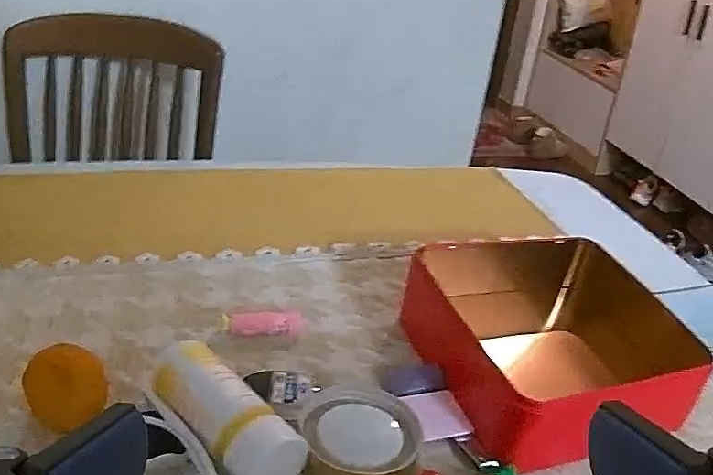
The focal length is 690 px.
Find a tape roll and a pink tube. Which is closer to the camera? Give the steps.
Tape roll: pixel (363, 442), depth ≈ 40.5 cm
Pink tube: pixel (266, 323), depth ≈ 50.3 cm
Depths: 40.5 < 50.3
Closer: tape roll
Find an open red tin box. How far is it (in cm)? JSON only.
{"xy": [545, 422], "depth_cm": 40.2}
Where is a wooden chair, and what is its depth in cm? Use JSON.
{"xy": [111, 88], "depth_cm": 127.8}
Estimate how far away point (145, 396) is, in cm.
43.2
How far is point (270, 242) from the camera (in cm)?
62.6
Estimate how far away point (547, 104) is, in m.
3.29
